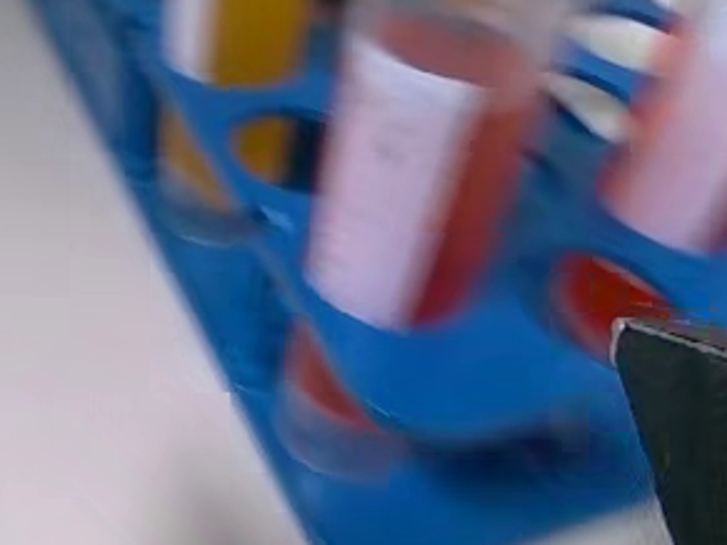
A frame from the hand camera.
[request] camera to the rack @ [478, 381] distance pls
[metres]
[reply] It's 0.16 metres away.
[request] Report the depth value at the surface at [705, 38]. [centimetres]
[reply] The camera is 17 centimetres from the surface at [705, 38].
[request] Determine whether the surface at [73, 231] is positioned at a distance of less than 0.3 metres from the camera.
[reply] Yes.
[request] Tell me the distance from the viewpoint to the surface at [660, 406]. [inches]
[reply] Estimated at 4 inches.
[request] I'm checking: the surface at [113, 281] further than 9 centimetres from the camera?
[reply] Yes.
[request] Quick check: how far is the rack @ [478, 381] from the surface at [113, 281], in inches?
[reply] That's roughly 4 inches.
